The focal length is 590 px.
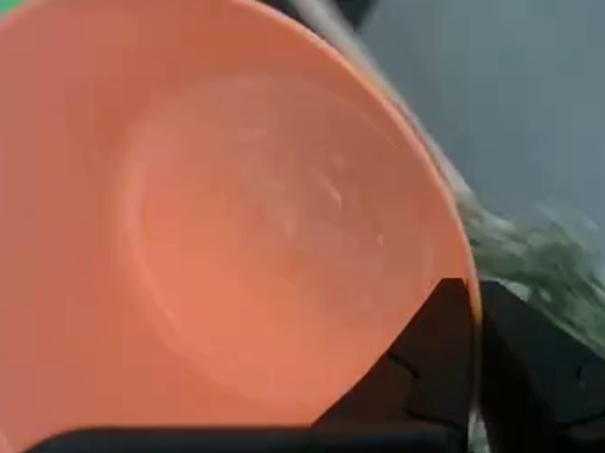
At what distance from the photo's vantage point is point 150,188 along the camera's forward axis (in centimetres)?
15.1

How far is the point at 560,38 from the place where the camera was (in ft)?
3.678

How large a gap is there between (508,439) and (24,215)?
0.377 feet

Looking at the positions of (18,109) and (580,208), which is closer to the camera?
(18,109)

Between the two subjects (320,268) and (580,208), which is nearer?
(320,268)

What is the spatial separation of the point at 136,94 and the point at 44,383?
66 millimetres

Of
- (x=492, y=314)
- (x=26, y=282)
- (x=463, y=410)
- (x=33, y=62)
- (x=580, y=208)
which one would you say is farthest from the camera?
(x=580, y=208)

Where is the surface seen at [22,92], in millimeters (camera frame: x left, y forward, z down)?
(55, 128, -27)

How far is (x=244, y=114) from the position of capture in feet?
0.445

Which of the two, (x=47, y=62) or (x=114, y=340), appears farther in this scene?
(x=114, y=340)

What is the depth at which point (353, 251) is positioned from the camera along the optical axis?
0.140 m

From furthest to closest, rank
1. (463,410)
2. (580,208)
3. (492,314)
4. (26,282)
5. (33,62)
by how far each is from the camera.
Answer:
(580,208)
(26,282)
(33,62)
(492,314)
(463,410)

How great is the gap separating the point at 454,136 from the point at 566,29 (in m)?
0.366

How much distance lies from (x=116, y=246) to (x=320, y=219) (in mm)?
52

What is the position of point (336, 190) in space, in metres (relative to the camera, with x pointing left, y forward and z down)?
(-0.008, 0.136, -0.008)

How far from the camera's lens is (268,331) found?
152mm

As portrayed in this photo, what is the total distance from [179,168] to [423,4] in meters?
1.041

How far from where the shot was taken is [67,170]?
0.144 m

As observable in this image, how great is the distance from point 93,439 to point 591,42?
4.320 ft

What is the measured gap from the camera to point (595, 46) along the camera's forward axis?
1.131 metres

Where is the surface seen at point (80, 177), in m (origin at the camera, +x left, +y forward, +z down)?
(0.050, 0.146, -0.012)

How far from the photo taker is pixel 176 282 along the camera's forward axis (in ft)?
0.511

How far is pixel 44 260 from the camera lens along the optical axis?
147mm
